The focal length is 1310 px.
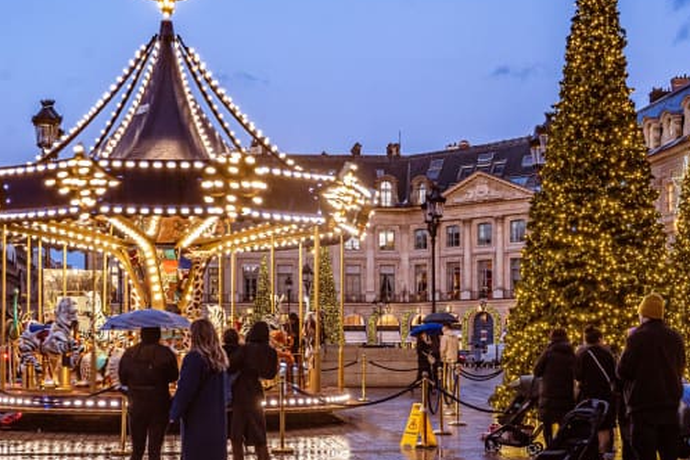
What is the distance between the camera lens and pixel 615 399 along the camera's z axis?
1470cm

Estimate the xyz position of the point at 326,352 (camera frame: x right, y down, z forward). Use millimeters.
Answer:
(-626, 4089, 43779)

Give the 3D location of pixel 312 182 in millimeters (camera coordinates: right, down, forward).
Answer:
(-535, -785, 21467)

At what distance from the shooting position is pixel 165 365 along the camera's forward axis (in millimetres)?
12211

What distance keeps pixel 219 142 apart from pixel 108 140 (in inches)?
83.7

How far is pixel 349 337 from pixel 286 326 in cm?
4516

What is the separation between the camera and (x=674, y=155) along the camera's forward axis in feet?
222

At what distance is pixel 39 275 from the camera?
2721 cm

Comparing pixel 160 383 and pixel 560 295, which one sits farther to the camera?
pixel 560 295

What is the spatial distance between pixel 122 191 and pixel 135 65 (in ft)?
11.8

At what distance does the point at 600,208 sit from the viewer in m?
18.3

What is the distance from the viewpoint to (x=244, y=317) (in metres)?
33.8

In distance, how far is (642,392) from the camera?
10.8 meters

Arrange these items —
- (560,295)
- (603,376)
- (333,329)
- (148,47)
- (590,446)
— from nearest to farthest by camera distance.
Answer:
(590,446) → (603,376) → (560,295) → (148,47) → (333,329)

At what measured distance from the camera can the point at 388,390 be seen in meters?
36.4

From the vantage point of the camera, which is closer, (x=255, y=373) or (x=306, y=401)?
(x=255, y=373)

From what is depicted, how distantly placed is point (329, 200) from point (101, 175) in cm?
418

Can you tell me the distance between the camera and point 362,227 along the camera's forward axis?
25.6m

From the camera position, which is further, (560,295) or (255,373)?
(560,295)

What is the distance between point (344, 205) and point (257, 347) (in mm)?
9006

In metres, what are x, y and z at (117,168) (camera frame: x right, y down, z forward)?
(-3.46, -0.94, 19.81)

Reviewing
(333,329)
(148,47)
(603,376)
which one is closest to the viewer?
(603,376)

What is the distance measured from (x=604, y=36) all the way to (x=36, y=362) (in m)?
12.9
